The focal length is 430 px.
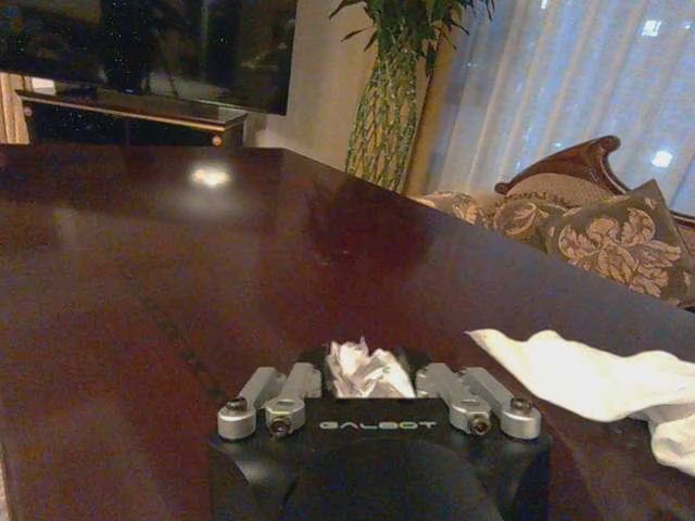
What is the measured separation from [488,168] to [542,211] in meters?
1.167

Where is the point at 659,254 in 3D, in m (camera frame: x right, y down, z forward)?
(0.841, -0.022, 1.116)

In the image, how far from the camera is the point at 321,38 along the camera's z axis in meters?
2.560

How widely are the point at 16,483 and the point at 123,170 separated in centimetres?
43.0

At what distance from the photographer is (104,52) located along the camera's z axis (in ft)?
6.870

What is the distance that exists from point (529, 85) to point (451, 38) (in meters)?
0.549

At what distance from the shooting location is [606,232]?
1.197 meters

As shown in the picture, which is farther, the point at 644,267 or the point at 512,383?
the point at 644,267

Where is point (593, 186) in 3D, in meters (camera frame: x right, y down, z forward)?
(0.892, -0.273, 1.500)

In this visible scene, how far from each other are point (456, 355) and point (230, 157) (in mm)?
522

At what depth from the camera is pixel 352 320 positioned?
268 millimetres

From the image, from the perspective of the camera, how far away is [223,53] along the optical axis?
2177 millimetres

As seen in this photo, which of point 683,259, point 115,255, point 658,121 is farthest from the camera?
point 658,121

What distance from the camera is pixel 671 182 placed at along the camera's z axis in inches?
73.97

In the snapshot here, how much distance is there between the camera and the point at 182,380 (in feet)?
0.648

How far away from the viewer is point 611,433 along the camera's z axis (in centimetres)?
20.6

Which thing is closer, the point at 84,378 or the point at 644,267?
the point at 84,378

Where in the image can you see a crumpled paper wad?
(367, 368)
